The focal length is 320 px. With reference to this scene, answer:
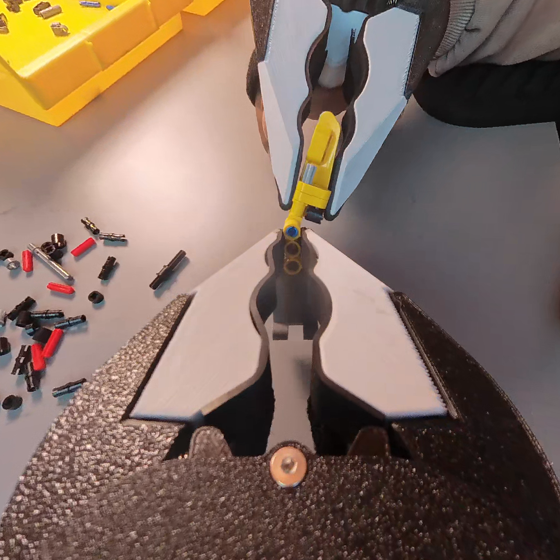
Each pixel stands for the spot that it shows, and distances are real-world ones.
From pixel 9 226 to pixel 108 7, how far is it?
0.311m

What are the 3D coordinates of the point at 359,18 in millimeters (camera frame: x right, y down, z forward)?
(42, -135, 156)

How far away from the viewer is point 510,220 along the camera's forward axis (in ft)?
0.692

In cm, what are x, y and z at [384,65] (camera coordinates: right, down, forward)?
(4.9, -9.8, 13.8)

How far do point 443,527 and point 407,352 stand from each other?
3.7 centimetres

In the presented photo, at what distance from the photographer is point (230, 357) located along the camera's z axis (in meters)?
0.078

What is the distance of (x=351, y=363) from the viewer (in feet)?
0.244

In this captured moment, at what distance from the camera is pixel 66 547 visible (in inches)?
1.85

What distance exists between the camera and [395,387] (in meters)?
0.069

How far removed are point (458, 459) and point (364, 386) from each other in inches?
0.82

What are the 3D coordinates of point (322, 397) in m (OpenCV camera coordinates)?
(0.011, 0.028, 0.075)

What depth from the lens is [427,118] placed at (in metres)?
0.265

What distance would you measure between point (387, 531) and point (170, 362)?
0.178ft

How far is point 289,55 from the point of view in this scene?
13.7cm

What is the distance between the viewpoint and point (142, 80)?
313 millimetres

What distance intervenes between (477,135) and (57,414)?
350 mm

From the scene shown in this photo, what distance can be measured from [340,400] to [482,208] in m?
0.215

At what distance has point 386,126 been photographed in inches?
5.50
